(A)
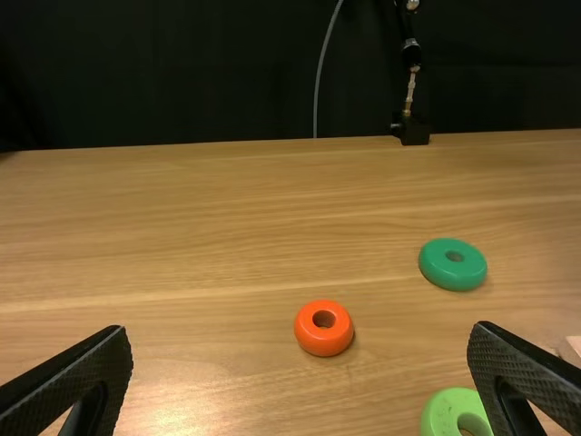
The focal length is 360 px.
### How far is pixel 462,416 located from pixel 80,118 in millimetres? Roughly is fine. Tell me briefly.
The straight-line distance between pixel 462,416 and pixel 80,118 is 723 millimetres.

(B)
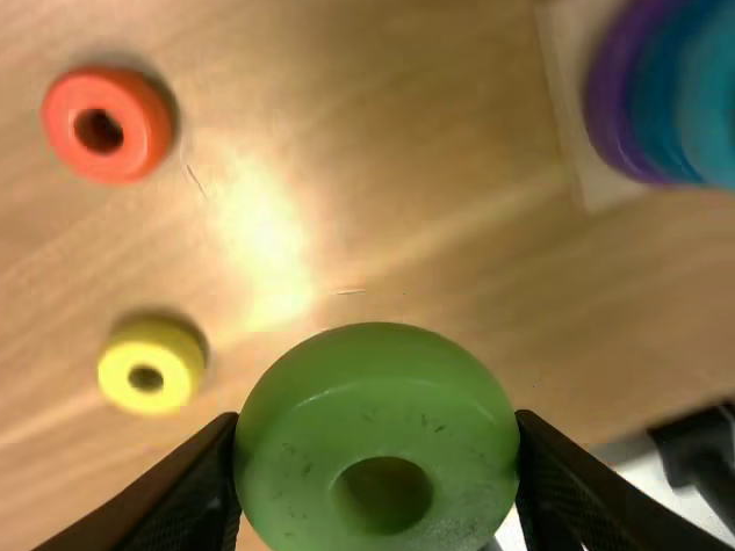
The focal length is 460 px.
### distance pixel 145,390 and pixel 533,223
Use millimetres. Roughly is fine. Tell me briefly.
Pixel 145,390 and pixel 533,223 are 207 millimetres apart.

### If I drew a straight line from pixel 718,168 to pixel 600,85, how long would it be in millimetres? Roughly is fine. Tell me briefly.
The Euclidean distance from pixel 718,168 to pixel 600,85 measures 49 millimetres.

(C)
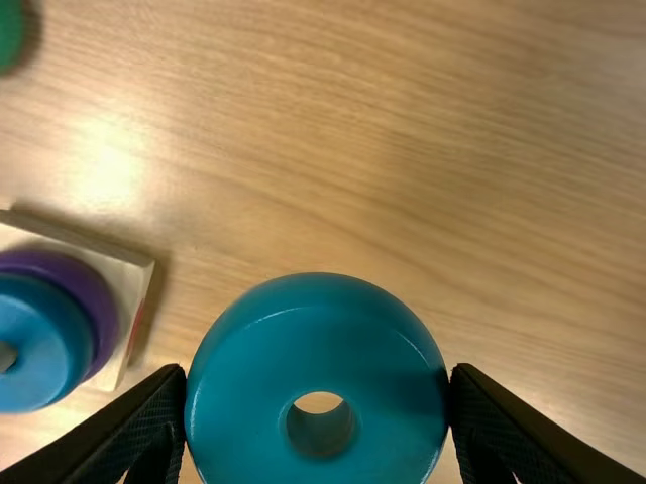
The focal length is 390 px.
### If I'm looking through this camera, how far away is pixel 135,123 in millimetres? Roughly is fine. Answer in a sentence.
Seen from the camera, pixel 135,123 lies at a depth of 198 millimetres.

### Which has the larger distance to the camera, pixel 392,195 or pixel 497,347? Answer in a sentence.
Seen from the camera, of pixel 392,195 and pixel 497,347 the further one is pixel 497,347.

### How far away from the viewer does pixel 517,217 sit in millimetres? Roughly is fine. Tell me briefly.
Along the camera's viewing axis, pixel 517,217 is 225 millimetres out.

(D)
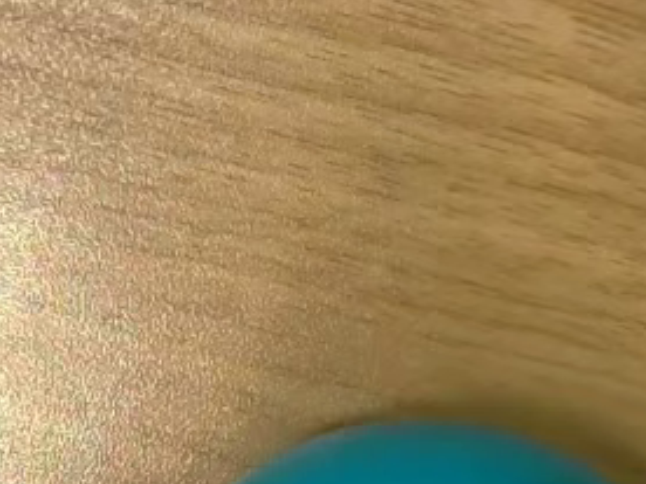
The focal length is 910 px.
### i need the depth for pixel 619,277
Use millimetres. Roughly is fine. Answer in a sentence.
From the look of it, pixel 619,277 is 95 millimetres from the camera.

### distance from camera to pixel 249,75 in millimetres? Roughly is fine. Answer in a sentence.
From the viewpoint of this photo, pixel 249,75 is 97 millimetres away.

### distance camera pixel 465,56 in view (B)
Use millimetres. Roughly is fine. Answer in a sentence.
Looking through the camera, pixel 465,56 in view (B) is about 182 millimetres away.

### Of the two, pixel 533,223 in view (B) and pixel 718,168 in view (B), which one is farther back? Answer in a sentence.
Depth comparison of pixel 533,223 in view (B) and pixel 718,168 in view (B): the farther is pixel 533,223 in view (B).

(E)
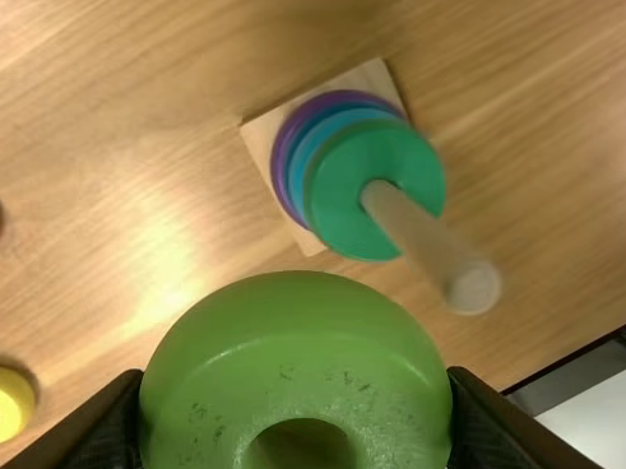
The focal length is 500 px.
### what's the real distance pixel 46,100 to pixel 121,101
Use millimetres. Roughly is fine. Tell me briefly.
The distance of pixel 46,100 from pixel 121,101 is about 40 millimetres.

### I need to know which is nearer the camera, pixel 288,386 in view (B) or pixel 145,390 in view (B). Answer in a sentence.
Weighing pixel 288,386 in view (B) against pixel 145,390 in view (B) for camera distance, the nearer is pixel 288,386 in view (B).

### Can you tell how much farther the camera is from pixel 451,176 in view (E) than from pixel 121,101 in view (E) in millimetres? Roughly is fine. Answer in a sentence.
The depth of pixel 451,176 in view (E) exceeds that of pixel 121,101 in view (E) by 41 millimetres.

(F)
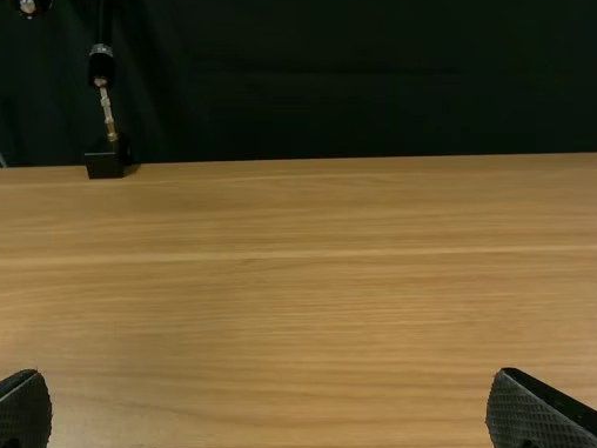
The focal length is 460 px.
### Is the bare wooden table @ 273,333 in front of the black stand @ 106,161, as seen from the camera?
yep

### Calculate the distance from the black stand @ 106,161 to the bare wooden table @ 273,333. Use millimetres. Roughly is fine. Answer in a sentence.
The estimated distance from the bare wooden table @ 273,333 to the black stand @ 106,161 is 364 millimetres.

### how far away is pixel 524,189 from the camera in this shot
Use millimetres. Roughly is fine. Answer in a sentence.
In this image, the depth of pixel 524,189 is roughly 539 millimetres.

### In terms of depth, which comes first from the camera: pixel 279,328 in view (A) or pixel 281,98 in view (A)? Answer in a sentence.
For pixel 279,328 in view (A) versus pixel 281,98 in view (A), closer to the camera is pixel 279,328 in view (A).

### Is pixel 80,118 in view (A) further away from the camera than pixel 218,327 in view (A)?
yep

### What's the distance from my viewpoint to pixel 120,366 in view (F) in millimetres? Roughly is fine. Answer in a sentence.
The camera is separated from pixel 120,366 in view (F) by 301 millimetres.

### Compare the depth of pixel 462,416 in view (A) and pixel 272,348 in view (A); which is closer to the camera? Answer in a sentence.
In the depth comparison of pixel 462,416 in view (A) and pixel 272,348 in view (A), the closer one is pixel 462,416 in view (A).

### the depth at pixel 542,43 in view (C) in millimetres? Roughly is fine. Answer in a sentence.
Looking through the camera, pixel 542,43 in view (C) is about 196 millimetres away.

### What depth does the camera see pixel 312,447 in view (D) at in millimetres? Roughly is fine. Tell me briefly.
Pixel 312,447 in view (D) is at a depth of 91 millimetres.

